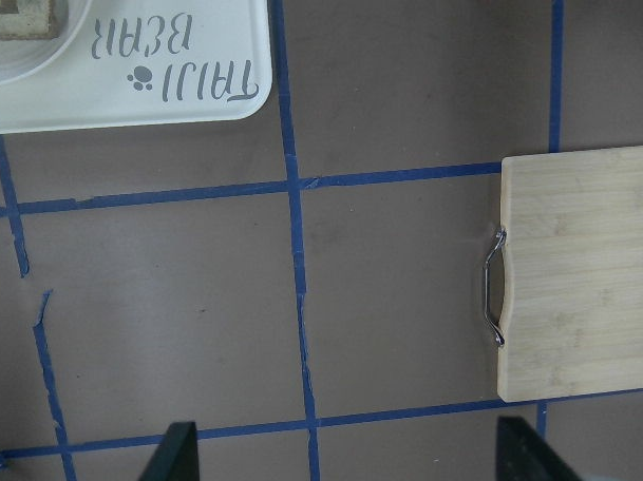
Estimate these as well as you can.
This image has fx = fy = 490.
<question>Compute the distance along the gripper's forward axis from the finger tips to the bread located at (34, 21).</question>
<answer>225 millimeters.</answer>
<question>Determine, in the wrist camera frame, whether the TCP must shift up or down to point straight at the bread located at (34, 21).</question>
<answer>Up.</answer>
<question>Which way, and how far, should the hand shift sideways to be centered on the bread located at (34, 21)?</question>
<answer>215 millimeters to the left.</answer>
